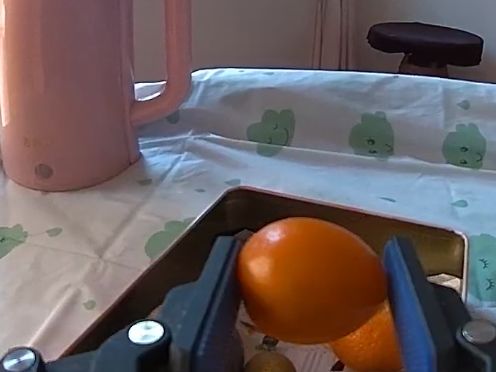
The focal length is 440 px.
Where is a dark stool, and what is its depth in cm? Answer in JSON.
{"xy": [431, 47], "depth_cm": 198.0}
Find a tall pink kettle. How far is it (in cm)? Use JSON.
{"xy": [72, 115], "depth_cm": 32.2}
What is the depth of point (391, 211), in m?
0.326
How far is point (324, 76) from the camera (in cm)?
45.6
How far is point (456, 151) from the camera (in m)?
0.411
